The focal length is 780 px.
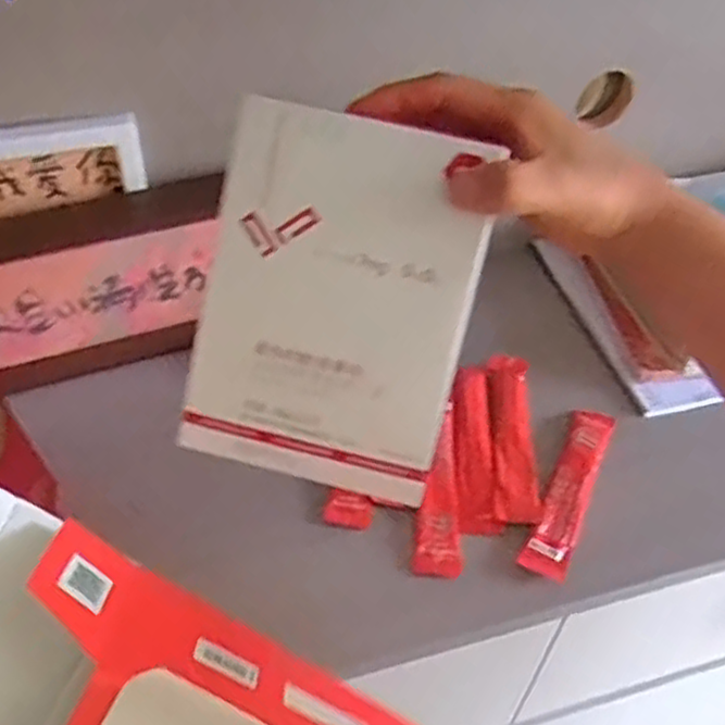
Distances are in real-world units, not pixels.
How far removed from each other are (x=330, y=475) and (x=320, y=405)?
36mm

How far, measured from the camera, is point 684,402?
575mm

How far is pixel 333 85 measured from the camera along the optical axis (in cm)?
49.7

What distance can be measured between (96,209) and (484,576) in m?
0.372

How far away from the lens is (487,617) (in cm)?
45.8

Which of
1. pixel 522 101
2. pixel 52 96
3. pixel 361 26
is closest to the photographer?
pixel 522 101

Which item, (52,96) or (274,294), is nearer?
(274,294)

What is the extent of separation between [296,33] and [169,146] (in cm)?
12.3

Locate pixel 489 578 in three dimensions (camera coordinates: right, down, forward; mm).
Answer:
(79, 134, 479)

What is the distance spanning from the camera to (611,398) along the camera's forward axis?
0.594 meters

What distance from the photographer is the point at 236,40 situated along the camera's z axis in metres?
0.494

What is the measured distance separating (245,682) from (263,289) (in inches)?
6.75

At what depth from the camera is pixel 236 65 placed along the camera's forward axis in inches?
19.92

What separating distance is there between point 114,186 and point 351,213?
0.265 meters

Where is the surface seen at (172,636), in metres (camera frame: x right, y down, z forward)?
(-0.079, 0.114, 0.322)

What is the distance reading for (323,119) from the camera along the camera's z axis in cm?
34.7

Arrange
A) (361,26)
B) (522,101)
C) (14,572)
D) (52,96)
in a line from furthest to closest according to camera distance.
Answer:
(52,96) → (361,26) → (522,101) → (14,572)

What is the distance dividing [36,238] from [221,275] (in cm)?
27.5

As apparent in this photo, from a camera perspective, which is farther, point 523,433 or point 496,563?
point 523,433

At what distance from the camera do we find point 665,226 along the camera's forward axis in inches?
13.73

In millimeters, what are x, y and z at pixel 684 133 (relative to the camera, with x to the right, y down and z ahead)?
(450, -320, 1093)

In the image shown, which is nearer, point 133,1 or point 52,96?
point 133,1

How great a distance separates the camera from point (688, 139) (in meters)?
1.133
